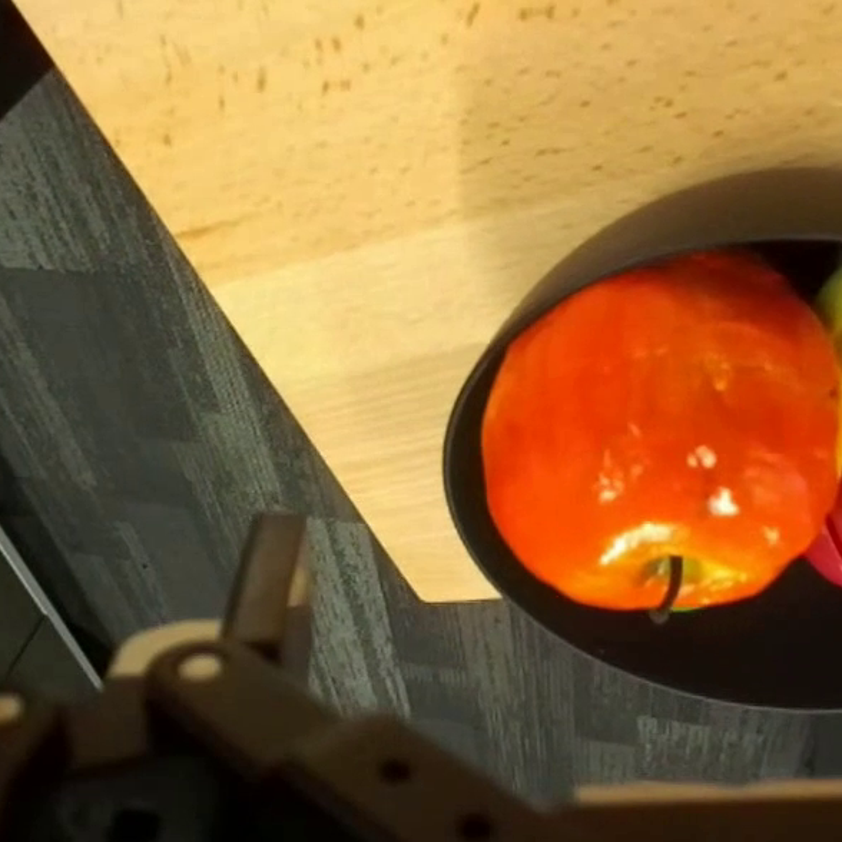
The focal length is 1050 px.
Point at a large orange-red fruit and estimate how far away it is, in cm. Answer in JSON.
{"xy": [663, 395], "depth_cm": 20.0}
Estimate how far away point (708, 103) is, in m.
0.25
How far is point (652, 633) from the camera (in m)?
0.34
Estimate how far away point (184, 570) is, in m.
2.08
